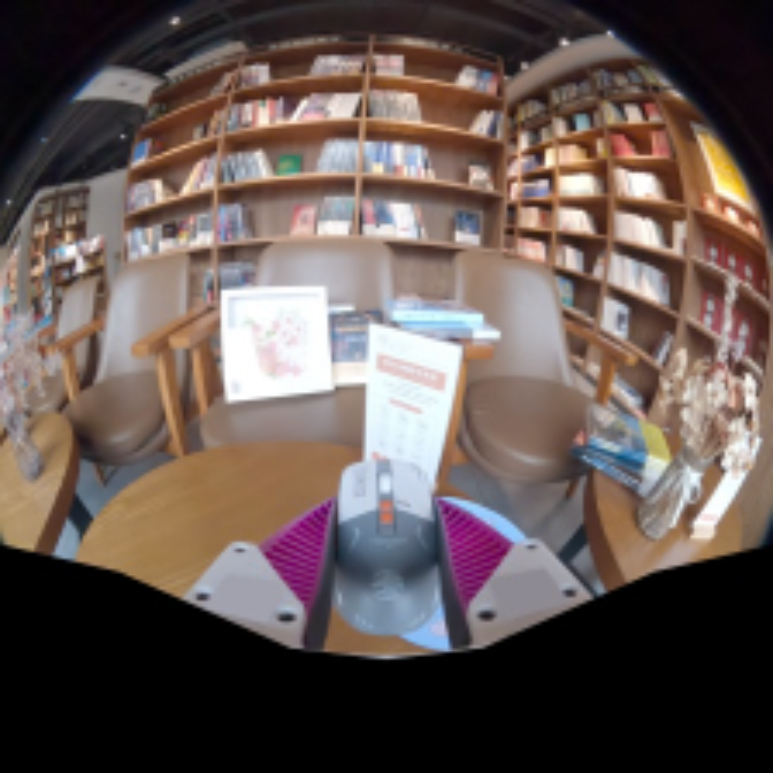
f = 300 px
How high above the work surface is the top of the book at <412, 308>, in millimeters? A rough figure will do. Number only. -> 153
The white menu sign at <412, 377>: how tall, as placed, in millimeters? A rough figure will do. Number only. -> 206
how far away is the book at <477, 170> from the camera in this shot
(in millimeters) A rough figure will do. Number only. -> 1451
